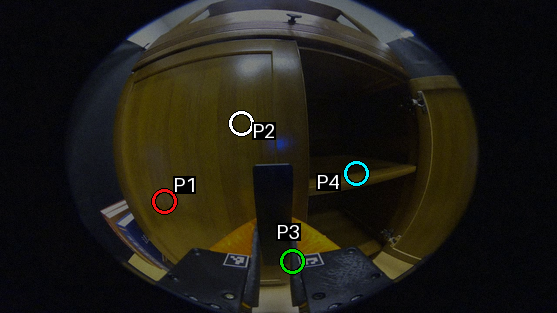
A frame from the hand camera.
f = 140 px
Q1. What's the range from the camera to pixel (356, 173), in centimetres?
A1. Approximately 16.3 cm.

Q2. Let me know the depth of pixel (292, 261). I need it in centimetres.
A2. Approximately 6.1 cm.

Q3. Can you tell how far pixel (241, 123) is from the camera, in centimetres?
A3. Approximately 12.5 cm.

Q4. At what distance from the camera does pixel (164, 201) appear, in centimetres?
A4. Approximately 12.5 cm.

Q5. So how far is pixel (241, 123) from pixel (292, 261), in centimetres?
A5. Approximately 13.2 cm.

